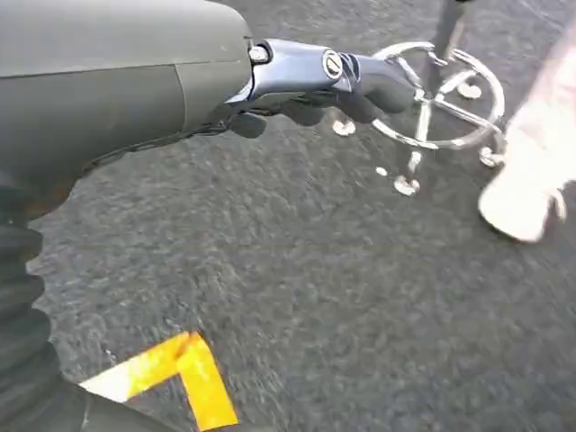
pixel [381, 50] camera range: 1.27 metres.
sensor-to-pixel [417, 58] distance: 1.24 metres.
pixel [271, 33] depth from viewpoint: 1.29 metres.
